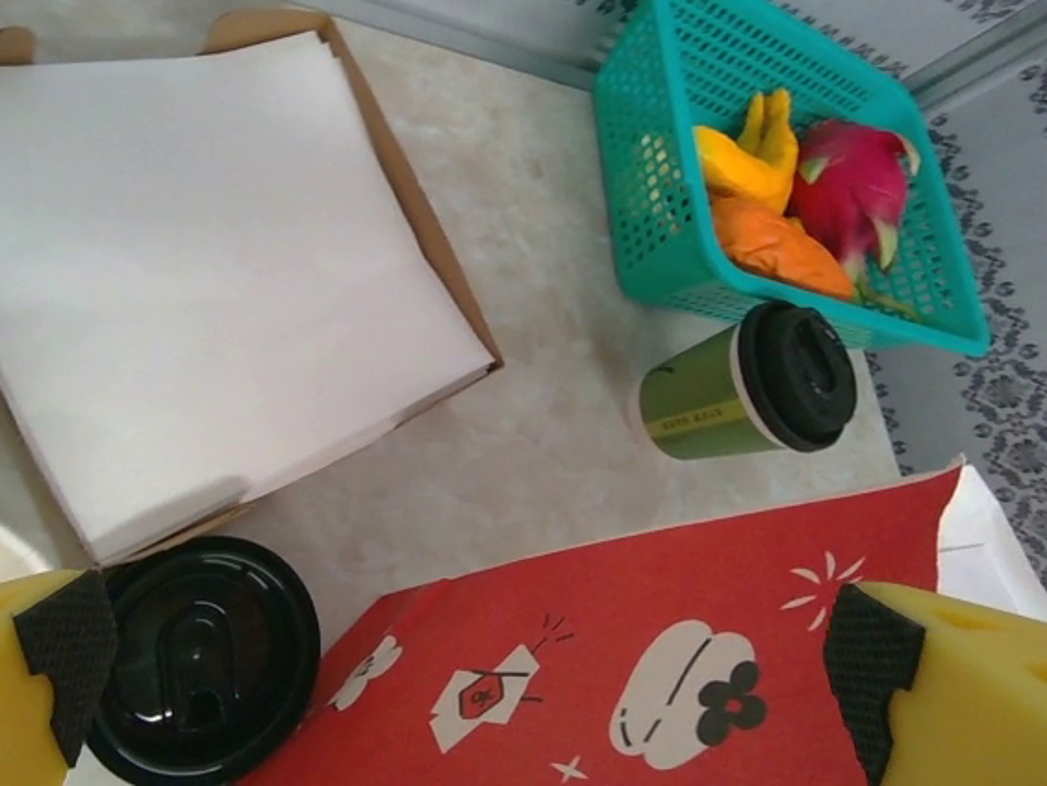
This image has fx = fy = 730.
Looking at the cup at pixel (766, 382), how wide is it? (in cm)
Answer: 7.6
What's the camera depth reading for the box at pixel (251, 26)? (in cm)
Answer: 36.1
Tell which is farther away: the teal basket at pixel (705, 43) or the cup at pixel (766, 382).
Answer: teal basket
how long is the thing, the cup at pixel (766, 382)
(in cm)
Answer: 12.3
